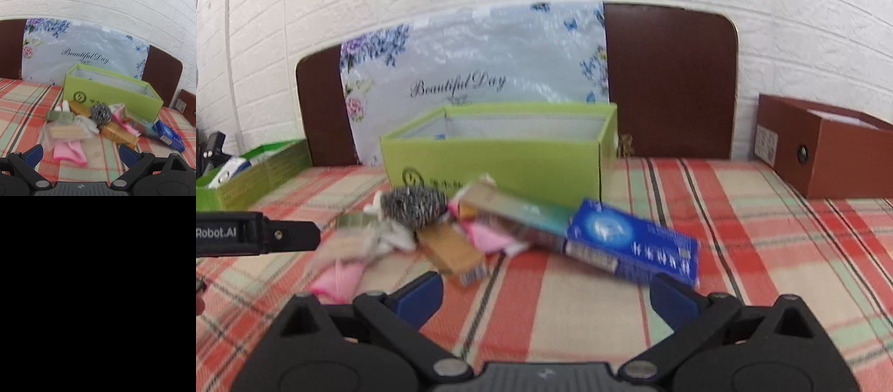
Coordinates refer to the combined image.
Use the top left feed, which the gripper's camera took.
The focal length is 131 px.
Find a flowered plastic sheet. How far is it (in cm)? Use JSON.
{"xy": [83, 52], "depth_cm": 44.3}
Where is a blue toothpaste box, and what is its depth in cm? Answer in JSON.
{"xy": [169, 137], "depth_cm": 26.9}
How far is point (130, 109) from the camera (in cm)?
34.0
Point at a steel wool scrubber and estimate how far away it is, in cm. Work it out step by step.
Location: (100, 112)
Edge pixels: (92, 105), (108, 122)
Apparent span = sqrt((108 - 92)^2 + (122 - 105)^2) = 23 px
Physical span ≈ 5.0 cm
Depth = focal length * physical span / apparent span = 131 * 5.0 / 23 = 28.5 cm
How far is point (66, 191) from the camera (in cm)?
5.4
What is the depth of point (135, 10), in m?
0.365
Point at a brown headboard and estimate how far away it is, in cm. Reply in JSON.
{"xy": [7, 49], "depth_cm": 42.4}
